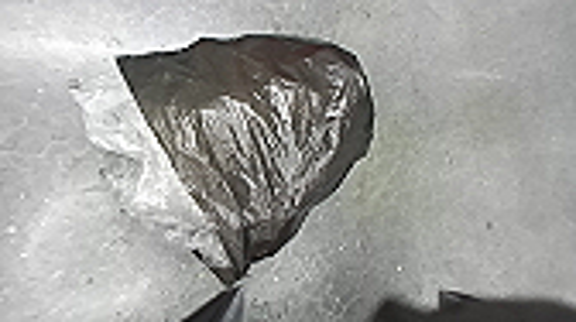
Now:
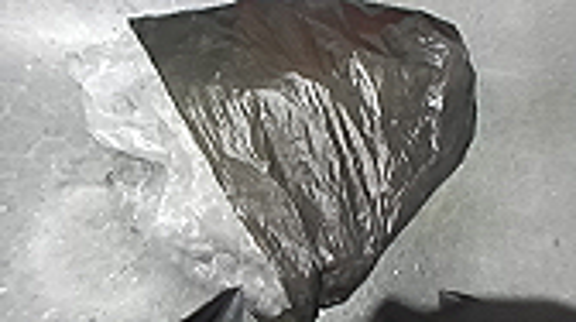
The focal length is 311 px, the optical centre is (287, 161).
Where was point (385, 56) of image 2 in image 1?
[297, 81]
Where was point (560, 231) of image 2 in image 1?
[492, 215]
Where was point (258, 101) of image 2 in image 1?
[201, 116]
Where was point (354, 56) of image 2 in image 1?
[272, 82]
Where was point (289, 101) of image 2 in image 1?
[222, 115]
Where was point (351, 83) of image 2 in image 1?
[269, 102]
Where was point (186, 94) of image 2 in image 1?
[153, 112]
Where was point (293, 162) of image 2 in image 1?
[225, 156]
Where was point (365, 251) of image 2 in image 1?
[280, 215]
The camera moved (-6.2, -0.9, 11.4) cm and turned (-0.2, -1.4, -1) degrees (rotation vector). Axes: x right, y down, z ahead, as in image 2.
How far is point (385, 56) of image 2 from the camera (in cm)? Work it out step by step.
In image 1: (297, 81)
Lens distortion: small
With the camera's turn undone = (297, 81) rotated by (0.2, 1.4, 1) degrees = (306, 80)
Disparity in x = 306 − 385 = -79 px
Pixels from centre = 306 − 287 = 19 px
Depth = (focal length × move right − pixels from centre × move ahead) ÷ disparity = (311 × (-6.2) − 19 × 11.4) ÷ (-79) = (-1928.2 − 216.6) ÷ (-79) = -2144.8 ÷ (-79) = 27.1 cm
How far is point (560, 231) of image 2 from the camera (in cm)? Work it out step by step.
In image 1: (492, 215)
Lens distortion: small
With the camera's turn undone = (492, 215) rotated by (0.2, 1.4, 1) degrees = (502, 218)
Disparity in x = 502 − 560 = -58 px
Pixels from centre = 502 − 287 = 215 px
Depth = (focal length × move right − pixels from centre × move ahead) ÷ disparity = (311 × (-6.2) − 215 × 11.4) ÷ (-58) = (-1928.2 − 2451) ÷ (-58) = -4379.2 ÷ (-58) = 75.5 cm
